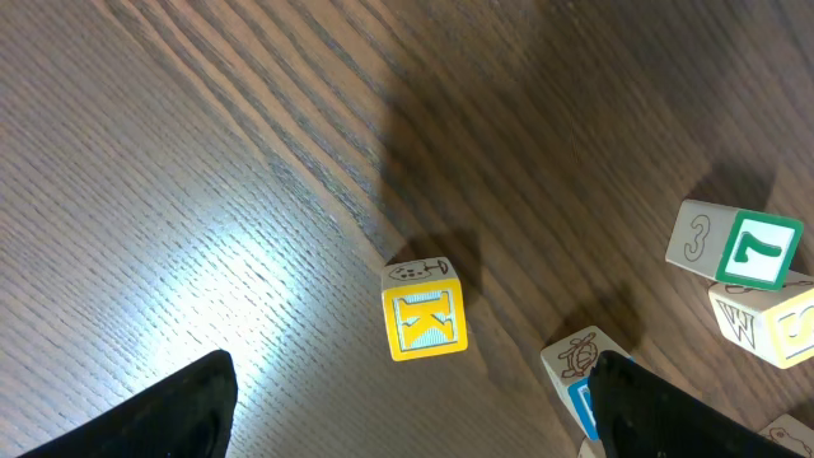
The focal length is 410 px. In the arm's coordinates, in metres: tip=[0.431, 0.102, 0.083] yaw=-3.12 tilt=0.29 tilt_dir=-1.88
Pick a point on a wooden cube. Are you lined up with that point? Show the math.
Wooden cube: pixel (422, 297)
Going straight down, the gripper lands at: (392, 291)
Gap right in the picture ≈ 0.012 m
Gap up in the picture ≈ -0.002 m
Picture right, in the arm's axes = (cos(yaw), sin(yaw)) = (cos(-3.12), sin(-3.12)) = (-1.000, -0.022)
Picture up, in the arm's axes = (-sin(yaw), cos(yaw)) = (0.022, -1.000)
Move = gap right × picture right + gap up × picture up = 0.012 × (-1.000, -0.022) + (-0.002) × (0.022, -1.000) = (-0.012, 0.002) m
New position = tip + move = (0.431, 0.102) + (-0.012, 0.002) = (0.419, 0.104) m
Distance to move = √((-0.012)² + 0.002²) = 0.012 m
Lined up (within 0.02 m)? 0.012 < 0.02, so yes
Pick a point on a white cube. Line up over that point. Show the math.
White cube: pixel (569, 356)
Going straight down, the gripper lands at: (392, 291)
Gap right in the picture ≈ 0.080 m
Gap up in the picture ≈ -0.038 m
Picture right, in the arm's axes = (cos(yaw), sin(yaw)) = (cos(-3.12), sin(-3.12)) = (-1.000, -0.022)
Picture up, in the arm's axes = (-sin(yaw), cos(yaw)) = (0.022, -1.000)
Move = gap right × picture right + gap up × picture up = 0.080 × (-1.000, -0.022) + (-0.038) × (0.022, -1.000) = (-0.081, 0.036) m
New position = tip + move = (0.431, 0.102) + (-0.081, 0.036) = (0.350, 0.138) m
Distance to move = √((-0.081)² + 0.036²) = 0.089 m
Lined up to begin with (within 0.02 m)? 0.089 ≥ 0.02, so no
